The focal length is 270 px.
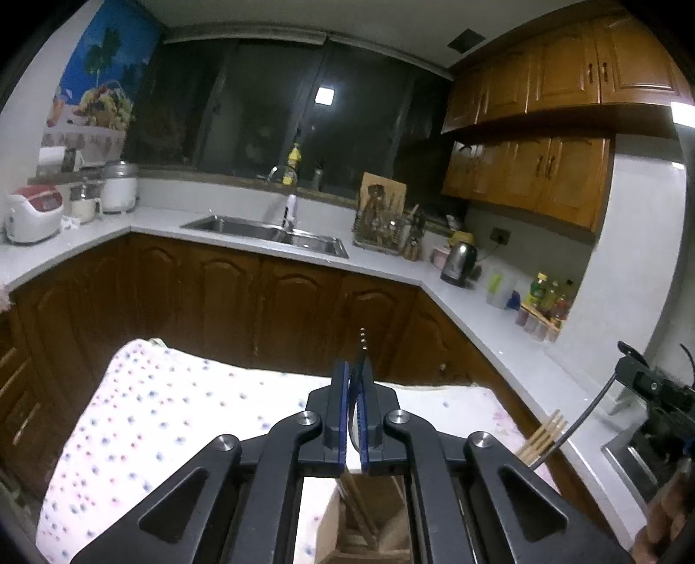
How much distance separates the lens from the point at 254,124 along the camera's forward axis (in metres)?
1.435

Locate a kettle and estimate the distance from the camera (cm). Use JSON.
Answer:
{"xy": [458, 260], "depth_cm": 127.2}

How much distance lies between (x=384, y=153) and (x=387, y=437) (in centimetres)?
187.2

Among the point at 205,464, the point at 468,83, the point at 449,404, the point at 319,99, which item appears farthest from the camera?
the point at 319,99

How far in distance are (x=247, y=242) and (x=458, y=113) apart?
1489 millimetres

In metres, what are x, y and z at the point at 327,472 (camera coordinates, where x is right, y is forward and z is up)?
(-0.007, 0.065, -0.051)

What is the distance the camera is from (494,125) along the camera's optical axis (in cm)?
102.8

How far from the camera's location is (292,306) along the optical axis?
118.5 cm

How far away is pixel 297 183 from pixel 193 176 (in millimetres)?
692

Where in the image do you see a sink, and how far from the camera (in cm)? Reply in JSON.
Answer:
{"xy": [269, 229], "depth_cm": 141.3}

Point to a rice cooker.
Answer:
[32,216]

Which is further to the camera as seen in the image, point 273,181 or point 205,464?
point 273,181

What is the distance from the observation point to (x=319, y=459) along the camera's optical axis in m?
0.065

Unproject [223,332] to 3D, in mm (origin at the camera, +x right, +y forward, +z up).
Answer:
(-617, 1183, -174)

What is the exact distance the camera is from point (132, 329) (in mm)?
1058

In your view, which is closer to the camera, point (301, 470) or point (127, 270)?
point (301, 470)

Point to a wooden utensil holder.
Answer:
(382,521)

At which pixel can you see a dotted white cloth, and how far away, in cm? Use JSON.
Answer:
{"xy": [152, 411], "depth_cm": 28.5}

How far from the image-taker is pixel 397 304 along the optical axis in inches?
49.69

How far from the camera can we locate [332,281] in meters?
1.167

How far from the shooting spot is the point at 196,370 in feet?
1.292

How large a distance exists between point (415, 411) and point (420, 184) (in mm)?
1669

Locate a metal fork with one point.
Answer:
[362,342]
